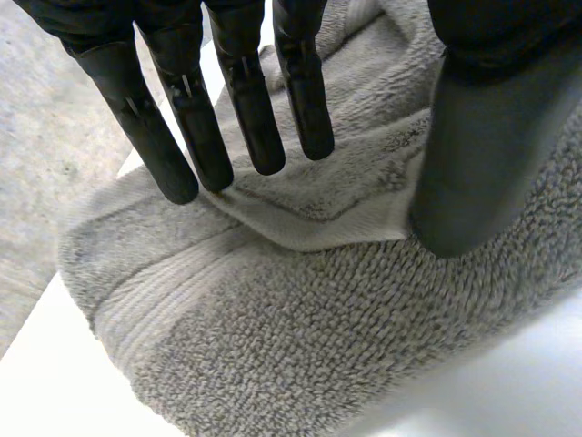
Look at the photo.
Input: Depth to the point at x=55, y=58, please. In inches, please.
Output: 26.1 inches
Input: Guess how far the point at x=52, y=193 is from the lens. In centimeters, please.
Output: 61.4 centimeters
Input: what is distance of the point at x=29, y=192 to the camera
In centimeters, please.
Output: 58.9 centimeters
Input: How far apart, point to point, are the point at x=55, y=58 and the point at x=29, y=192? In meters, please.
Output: 0.267 meters
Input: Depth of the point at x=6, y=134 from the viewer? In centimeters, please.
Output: 58.3 centimeters
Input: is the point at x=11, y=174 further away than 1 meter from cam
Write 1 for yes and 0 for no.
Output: 0
